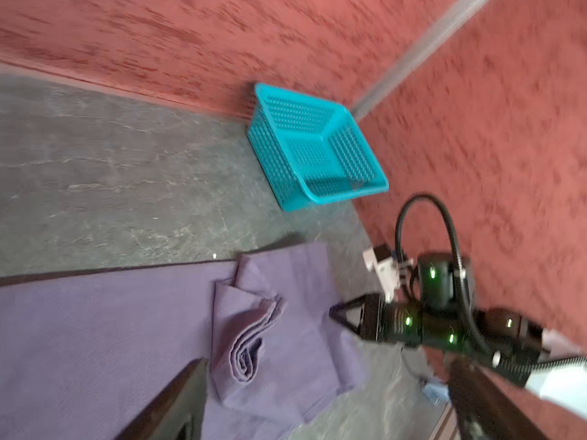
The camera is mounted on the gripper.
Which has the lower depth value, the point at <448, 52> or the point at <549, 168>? The point at <549, 168>
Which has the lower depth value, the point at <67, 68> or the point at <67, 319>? The point at <67, 319>
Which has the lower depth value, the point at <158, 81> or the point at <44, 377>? The point at <44, 377>
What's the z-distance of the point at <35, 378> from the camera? Approximately 32.1 cm
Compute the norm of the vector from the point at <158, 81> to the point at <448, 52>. Approximately 65.1 cm
